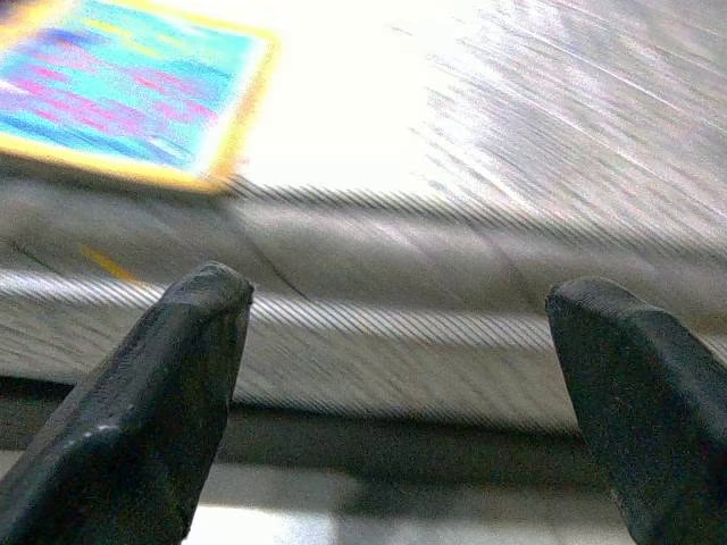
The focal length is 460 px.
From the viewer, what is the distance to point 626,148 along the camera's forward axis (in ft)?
0.97

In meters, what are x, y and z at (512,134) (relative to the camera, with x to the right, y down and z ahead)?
(0.096, -0.086, 0.297)

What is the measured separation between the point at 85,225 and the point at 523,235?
0.23m

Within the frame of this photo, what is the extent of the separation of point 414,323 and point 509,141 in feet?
0.43

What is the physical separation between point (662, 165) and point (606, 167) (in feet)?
0.13

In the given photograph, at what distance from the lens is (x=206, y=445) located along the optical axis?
0.08m

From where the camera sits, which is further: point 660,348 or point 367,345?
point 367,345

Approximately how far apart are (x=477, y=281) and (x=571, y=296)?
0.17 m

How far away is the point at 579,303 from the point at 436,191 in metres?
0.18

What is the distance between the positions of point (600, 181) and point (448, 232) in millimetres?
103

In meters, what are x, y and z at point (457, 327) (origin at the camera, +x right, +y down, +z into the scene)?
(0.056, 0.036, 0.278)

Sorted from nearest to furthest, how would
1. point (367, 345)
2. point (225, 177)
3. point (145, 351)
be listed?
point (145, 351), point (225, 177), point (367, 345)

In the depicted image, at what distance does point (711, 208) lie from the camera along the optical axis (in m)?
0.27

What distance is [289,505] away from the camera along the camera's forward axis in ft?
1.77

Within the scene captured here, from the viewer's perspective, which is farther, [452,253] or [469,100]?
[469,100]

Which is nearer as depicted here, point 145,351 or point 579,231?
point 145,351

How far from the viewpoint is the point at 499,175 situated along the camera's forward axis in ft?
0.88

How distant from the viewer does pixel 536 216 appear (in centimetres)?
25.1

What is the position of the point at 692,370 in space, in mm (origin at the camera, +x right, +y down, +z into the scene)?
(45, 14, 63)

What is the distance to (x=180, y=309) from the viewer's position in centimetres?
7.2

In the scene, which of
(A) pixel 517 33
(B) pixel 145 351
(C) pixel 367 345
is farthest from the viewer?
(A) pixel 517 33

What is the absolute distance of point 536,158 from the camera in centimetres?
28.3

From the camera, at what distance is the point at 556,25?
1.347 ft
